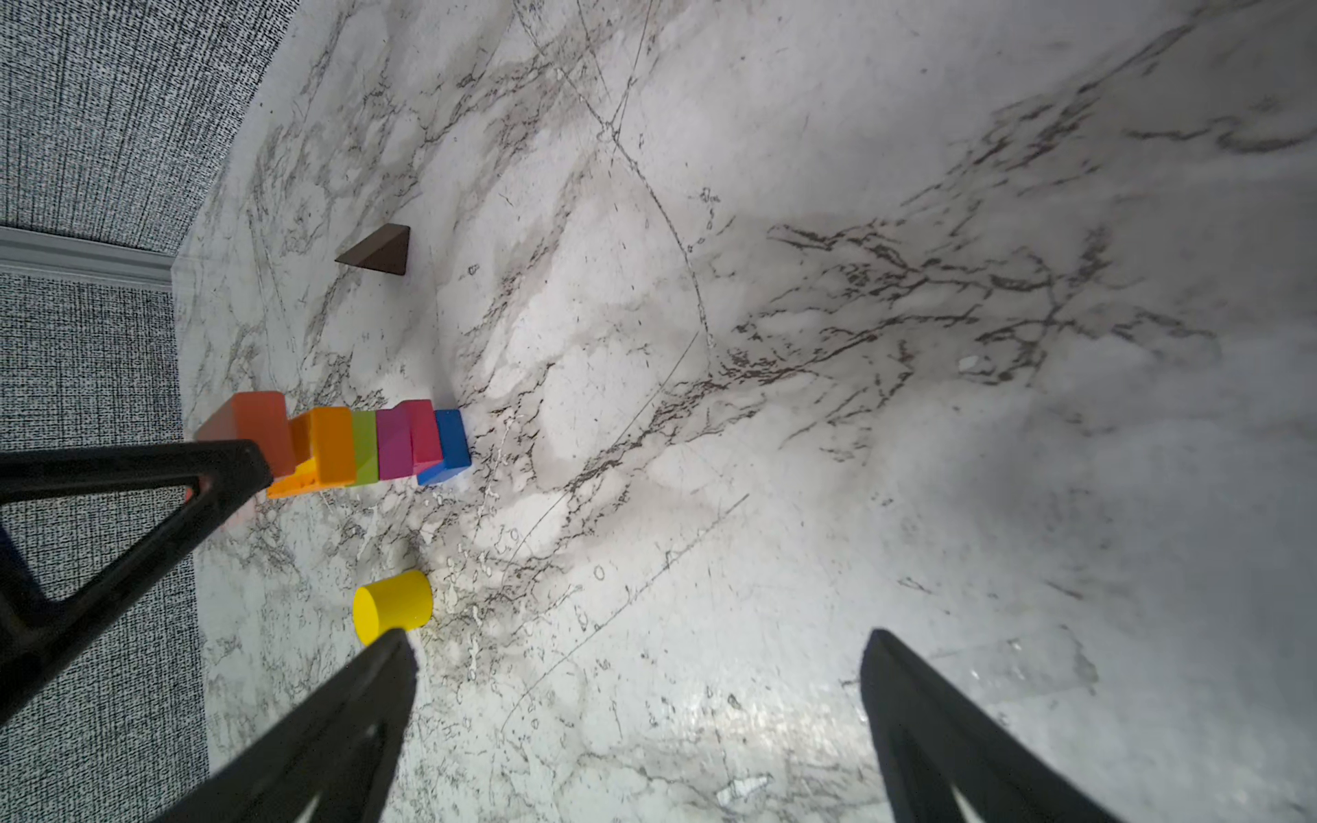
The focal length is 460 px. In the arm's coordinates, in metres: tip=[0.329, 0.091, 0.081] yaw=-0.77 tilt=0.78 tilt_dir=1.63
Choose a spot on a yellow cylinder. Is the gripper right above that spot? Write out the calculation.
Yellow cylinder: pixel (391, 604)
Going straight down, the gripper lands at: (759, 566)
Gap right in the image ≈ -0.197 m
Gap up in the image ≈ -0.049 m
Image right, in the arm's axes = (cos(yaw), sin(yaw)) = (cos(-0.77), sin(-0.77)) = (0.718, -0.696)
Image up, in the arm's axes = (-sin(yaw), cos(yaw)) = (0.696, 0.718)
Move = gap right · image right + gap up · image up = -0.197 · (0.718, -0.696) + (-0.049) · (0.696, 0.718) = (-0.176, 0.102) m
New position = tip + move = (0.329, 0.091) + (-0.176, 0.102) = (0.153, 0.193) m
Length of the move = √((-0.176)² + 0.102²) = 0.203 m
Lined up (within 0.02 m)? 0.203 ≥ 0.02, so no
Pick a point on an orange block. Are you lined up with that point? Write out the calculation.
Orange block: pixel (322, 430)
Going straight down, the gripper lands at: (759, 566)
Gap right in the image ≈ -0.144 m
Gap up in the image ≈ 0.040 m
Image right, in the arm's axes = (cos(yaw), sin(yaw)) = (cos(-0.77), sin(-0.77)) = (0.718, -0.696)
Image up, in the arm's axes = (-sin(yaw), cos(yaw)) = (0.696, 0.718)
Move = gap right · image right + gap up · image up = -0.144 · (0.718, -0.696) + 0.040 · (0.696, 0.718) = (-0.076, 0.129) m
New position = tip + move = (0.329, 0.091) + (-0.076, 0.129) = (0.253, 0.220) m
Length of the move = √((-0.076)² + 0.129²) = 0.150 m
Lined up (within 0.02 m)? 0.150 ≥ 0.02, so no
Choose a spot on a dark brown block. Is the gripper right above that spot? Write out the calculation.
Dark brown block: pixel (381, 252)
Going straight down, the gripper lands at: (759, 566)
Gap right in the image ≈ -0.216 m
Gap up in the image ≈ 0.133 m
Image right, in the arm's axes = (cos(yaw), sin(yaw)) = (cos(-0.77), sin(-0.77)) = (0.718, -0.696)
Image up, in the arm's axes = (-sin(yaw), cos(yaw)) = (0.696, 0.718)
Move = gap right · image right + gap up · image up = -0.216 · (0.718, -0.696) + 0.133 · (0.696, 0.718) = (-0.063, 0.246) m
New position = tip + move = (0.329, 0.091) + (-0.063, 0.246) = (0.266, 0.337) m
Length of the move = √((-0.063)² + 0.246²) = 0.254 m
Lined up (within 0.02 m)? 0.254 ≥ 0.02, so no
